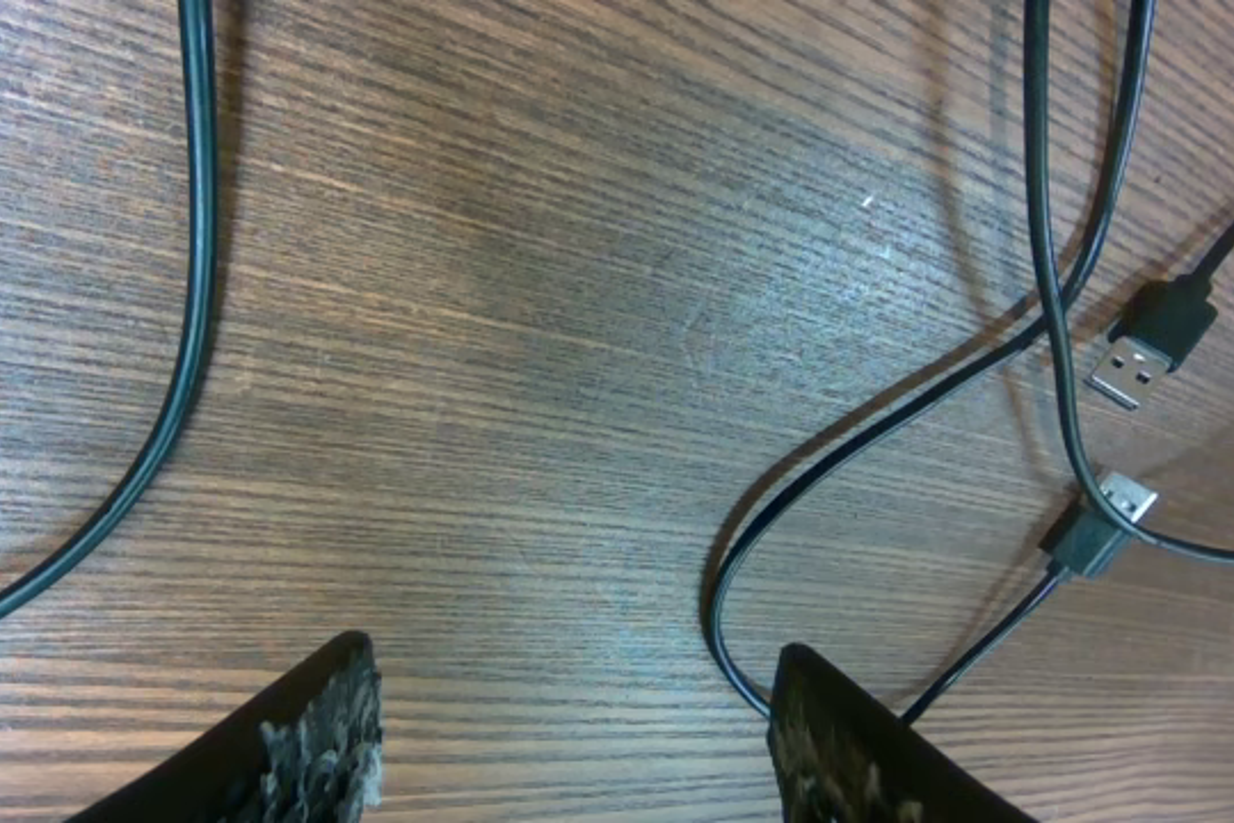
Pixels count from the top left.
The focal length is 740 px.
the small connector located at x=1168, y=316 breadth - 1.7 cm
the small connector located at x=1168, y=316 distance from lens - 17.0 cm
